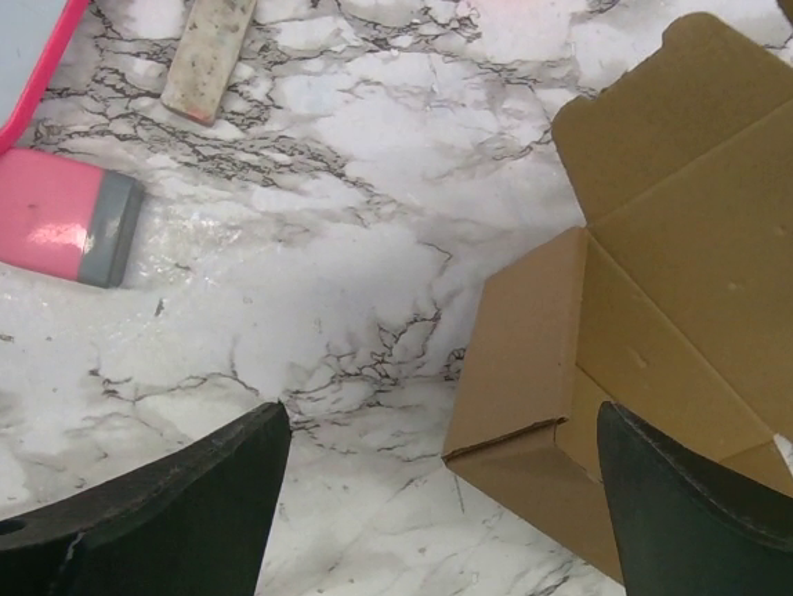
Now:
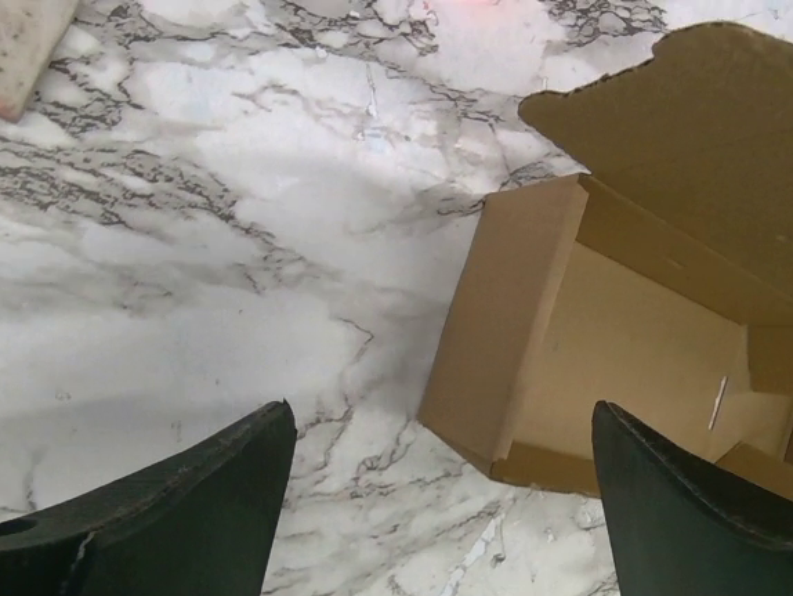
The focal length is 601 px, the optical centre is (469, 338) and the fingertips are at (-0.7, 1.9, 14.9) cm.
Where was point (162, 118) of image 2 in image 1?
[294, 112]
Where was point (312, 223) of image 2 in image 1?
[399, 174]
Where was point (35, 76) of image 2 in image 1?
[220, 96]
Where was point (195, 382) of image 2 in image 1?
[327, 291]
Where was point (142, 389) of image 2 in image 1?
[294, 296]
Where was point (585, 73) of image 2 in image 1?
[607, 34]
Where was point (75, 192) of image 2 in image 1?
[246, 167]
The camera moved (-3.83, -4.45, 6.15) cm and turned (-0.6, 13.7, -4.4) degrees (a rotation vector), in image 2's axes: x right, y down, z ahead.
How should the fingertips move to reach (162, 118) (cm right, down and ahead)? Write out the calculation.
In image 1: (294, 112)
Lens distortion: small
Without the rotation = (294, 112) rotated by (0.6, -13.7, 4.4) degrees = (143, 61)
Shift in y = 61 − 118 = -57 px
Pixels from centre = 61 − 338 = -277 px
Depth = (focal length × move down − pixels from centre × move ahead) ÷ shift = (601 × (-4.45) − (-277) × 6.15) ÷ (-57) = (-2674.45 − (-1703.55)) ÷ (-57) = -970.9 ÷ (-57) = 17.0 cm
Right of the camera = (x − centre x) × depth ÷ focal length = (162 − 469) × 17.0 ÷ 601 = -8.7 cm
Down from the camera = (y − centre y) × depth ÷ focal length = (118 − 338) × 17.0 ÷ 601 = -6.2 cm
Offset = (right, down, depth) − fingertips = (-8.7, -6.2, 17.0) − (-0.7, 1.9, 14.9) = (-8.0, -8.1, 2.1) cm
Between the fingers? no
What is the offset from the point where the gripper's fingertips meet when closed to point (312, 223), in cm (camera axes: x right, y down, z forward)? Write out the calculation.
In image 1: (399, 174)
Lens distortion: small
Without the rotation = (399, 174) rotated by (0.6, -13.7, 4.4) degrees = (260, 147)
Shift in y = 147 − 223 = -76 px
Pixels from centre = 147 − 338 = -191 px
Depth = (focal length × move down − pixels from centre × move ahead) ÷ shift = (601 × (-4.45) − (-191) × 6.15) ÷ (-76) = (-2674.45 − (-1174.65)) ÷ (-76) = -1499.8 ÷ (-76) = 19.7 cm
Right of the camera = (x − centre x) × depth ÷ focal length = (312 − 469) × 19.7 ÷ 601 = -5.1 cm
Down from the camera = (y − centre y) × depth ÷ focal length = (223 − 338) × 19.7 ÷ 601 = -3.8 cm
Offset = (right, down, depth) − fingertips = (-5.1, -3.8, 19.7) − (-0.7, 1.9, 14.9) = (-4.4, -5.7, 4.8) cm
Between the fingers? no
